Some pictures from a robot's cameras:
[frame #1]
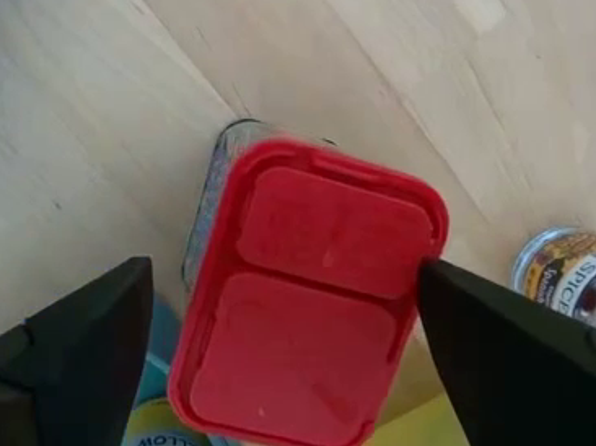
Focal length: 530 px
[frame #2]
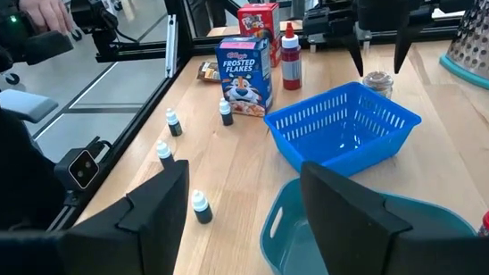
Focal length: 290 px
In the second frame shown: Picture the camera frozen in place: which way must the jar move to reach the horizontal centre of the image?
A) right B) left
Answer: B
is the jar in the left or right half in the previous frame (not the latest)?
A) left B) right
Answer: B
